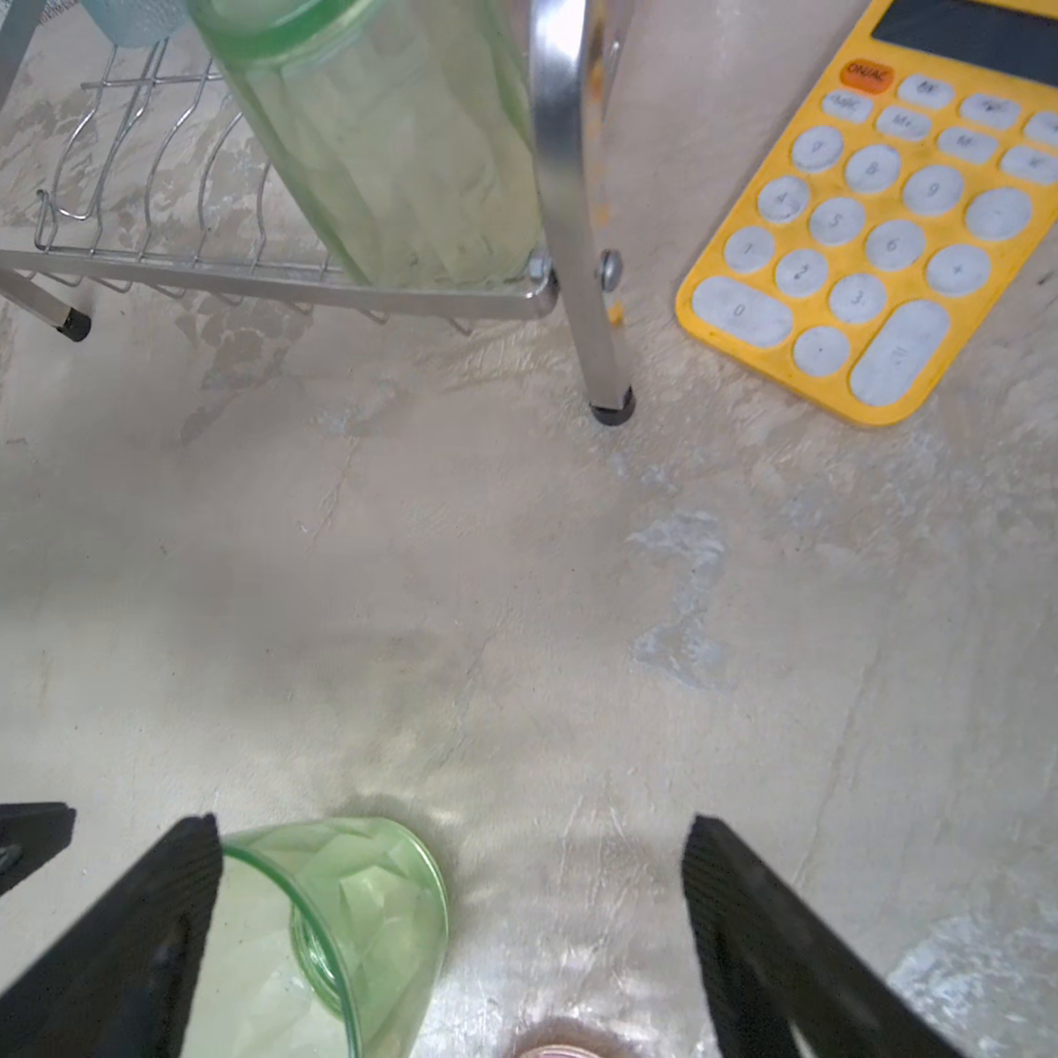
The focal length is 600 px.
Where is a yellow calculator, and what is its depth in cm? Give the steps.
Location: (967, 108)
Edge pixels: (811, 92), (1033, 249)
Size in pixels = √((1033 − 811)² + (249 − 92)²) = 272 px
True size ≈ 8.8 cm
Distance = focal length × true size ÷ size in pixels = 600 × 8.8 ÷ 272 = 19.4 cm
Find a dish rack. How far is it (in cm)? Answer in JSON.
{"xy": [162, 82], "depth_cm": 37.0}
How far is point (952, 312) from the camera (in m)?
0.19
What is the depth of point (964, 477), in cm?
18.8
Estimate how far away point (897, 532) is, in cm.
19.1
